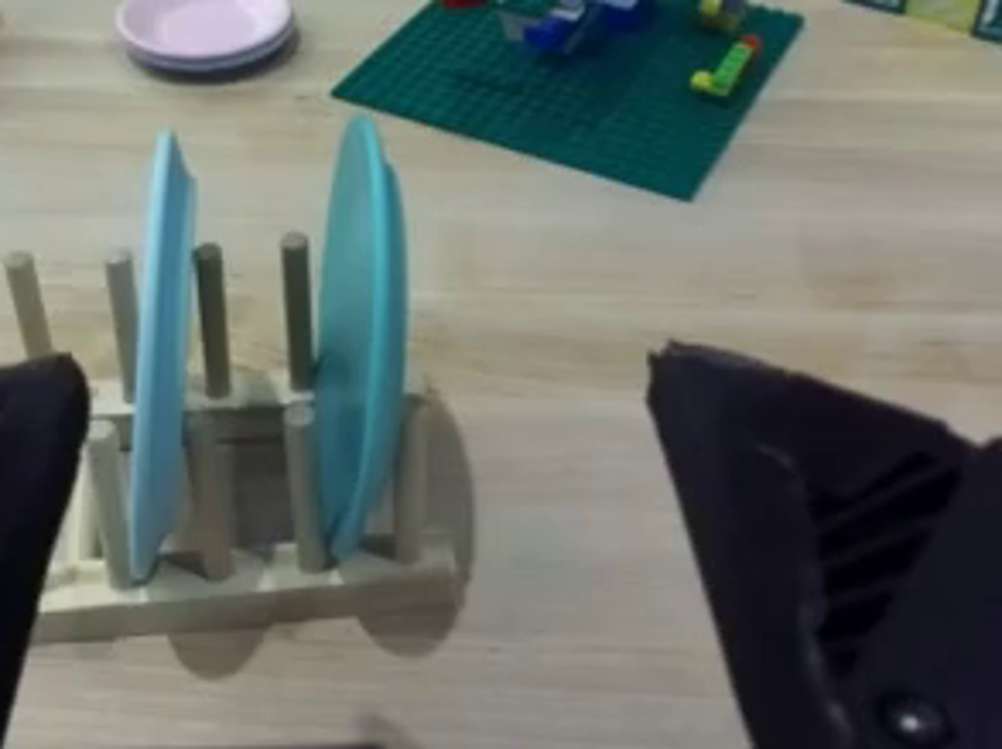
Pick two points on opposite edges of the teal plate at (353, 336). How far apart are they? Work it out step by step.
Real size ≈ 10.2 cm
Opposite edges: (350, 553), (372, 129)
Size in pixels = √((372 - 350)² + (553 - 129)²) = 425 px
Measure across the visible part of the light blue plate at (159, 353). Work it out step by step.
Real size ≈ 10.6 cm
Opposite edges: (150, 577), (170, 132)
Size in pixels = √((170 - 150)² + (577 - 132)²) = 445 px
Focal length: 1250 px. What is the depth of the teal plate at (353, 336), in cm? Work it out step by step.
Distance = focal length × real size / size in pixels = 1250 × 10.2 / 425 = 30.0 cm
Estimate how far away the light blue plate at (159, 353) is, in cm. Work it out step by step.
Distance = focal length × real size / size in pixels = 1250 × 10.6 / 445 = 29.8 cm
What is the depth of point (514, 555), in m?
0.35
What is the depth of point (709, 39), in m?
0.56
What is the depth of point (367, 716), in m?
0.32
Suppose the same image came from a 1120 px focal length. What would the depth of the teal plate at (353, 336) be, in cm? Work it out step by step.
Distance = focal length × real size / size in pixels = 1120 × 10.2 / 425 = 26.9 cm
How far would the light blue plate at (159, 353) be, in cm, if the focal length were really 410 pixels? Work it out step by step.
Distance = focal length × real size / size in pixels = 410 × 10.6 / 445 = 9.8 cm
